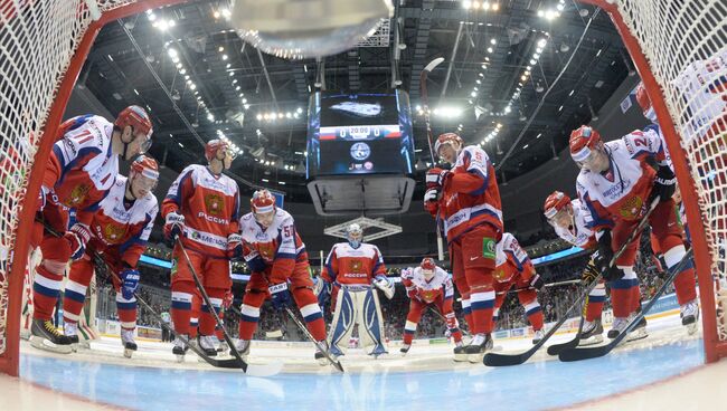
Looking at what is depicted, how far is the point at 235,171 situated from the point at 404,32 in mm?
10211

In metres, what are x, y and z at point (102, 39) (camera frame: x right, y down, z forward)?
(-5.43, -3.45, 11.06)

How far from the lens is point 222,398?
69.3 inches

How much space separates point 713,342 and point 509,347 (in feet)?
12.5

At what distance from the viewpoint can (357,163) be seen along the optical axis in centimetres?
877

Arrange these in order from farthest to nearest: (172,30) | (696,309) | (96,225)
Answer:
1. (172,30)
2. (96,225)
3. (696,309)

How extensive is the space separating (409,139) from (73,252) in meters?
6.65

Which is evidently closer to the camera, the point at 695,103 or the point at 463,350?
the point at 695,103

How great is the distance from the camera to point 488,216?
3.31m

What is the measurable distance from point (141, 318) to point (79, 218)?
480 inches

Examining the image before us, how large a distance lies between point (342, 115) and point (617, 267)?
6.52 meters

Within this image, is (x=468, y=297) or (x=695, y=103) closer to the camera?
(x=695, y=103)

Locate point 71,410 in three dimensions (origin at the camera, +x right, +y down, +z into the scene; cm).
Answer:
(-67, 47, 123)

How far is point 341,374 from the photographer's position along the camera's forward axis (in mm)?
2859

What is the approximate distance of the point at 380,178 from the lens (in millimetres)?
8961

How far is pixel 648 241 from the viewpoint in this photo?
49.8 feet

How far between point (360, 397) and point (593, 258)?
7.40ft

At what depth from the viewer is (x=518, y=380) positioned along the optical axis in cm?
196

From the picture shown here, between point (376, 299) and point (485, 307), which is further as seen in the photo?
point (376, 299)

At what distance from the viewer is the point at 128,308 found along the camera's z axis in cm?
371

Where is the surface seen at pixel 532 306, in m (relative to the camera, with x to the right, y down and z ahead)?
(1.79, 1.07, 5.61)

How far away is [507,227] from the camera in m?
23.2

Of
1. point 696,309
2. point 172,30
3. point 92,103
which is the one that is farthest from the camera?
point 92,103
